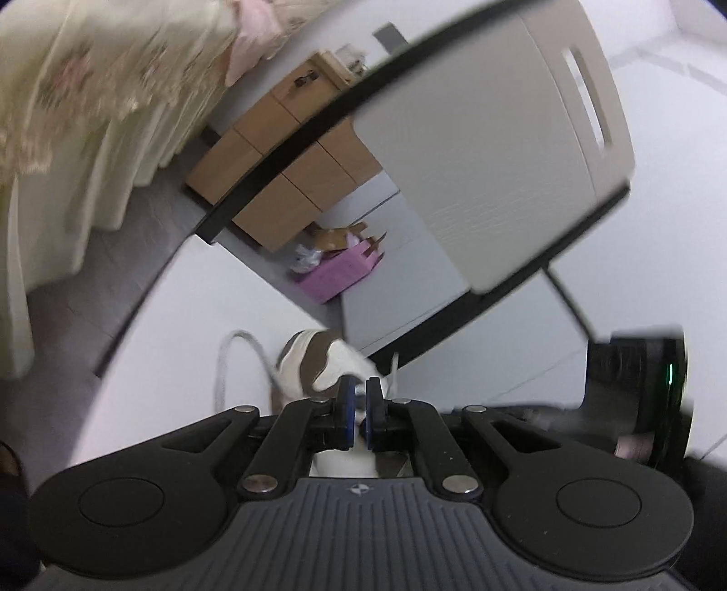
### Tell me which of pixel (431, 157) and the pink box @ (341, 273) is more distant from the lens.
The pink box @ (341, 273) is the farther one.

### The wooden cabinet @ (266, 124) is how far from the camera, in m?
0.827 meters.

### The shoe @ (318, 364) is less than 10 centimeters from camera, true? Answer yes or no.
No.

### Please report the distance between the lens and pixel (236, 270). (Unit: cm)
Maybe 34.8 centimeters.

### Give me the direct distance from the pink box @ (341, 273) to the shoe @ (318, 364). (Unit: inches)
roughly 38.1 inches

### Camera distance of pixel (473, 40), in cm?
The depth is 24.8 centimeters.

